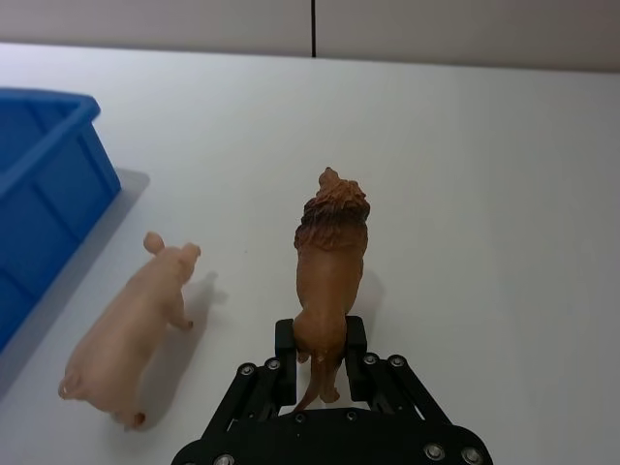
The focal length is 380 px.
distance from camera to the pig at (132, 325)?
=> 163 mm from the camera.
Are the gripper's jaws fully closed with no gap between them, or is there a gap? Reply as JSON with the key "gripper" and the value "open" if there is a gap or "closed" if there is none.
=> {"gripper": "open"}
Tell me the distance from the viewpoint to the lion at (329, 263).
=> 162 mm from the camera.
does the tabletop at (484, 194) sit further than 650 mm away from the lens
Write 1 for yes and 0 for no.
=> 0
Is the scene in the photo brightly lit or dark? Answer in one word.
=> Bright
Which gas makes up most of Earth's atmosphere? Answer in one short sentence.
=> Nitrogen makes up most of Earth's atmosphere.
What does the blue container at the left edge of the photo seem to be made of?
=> Blue plastic
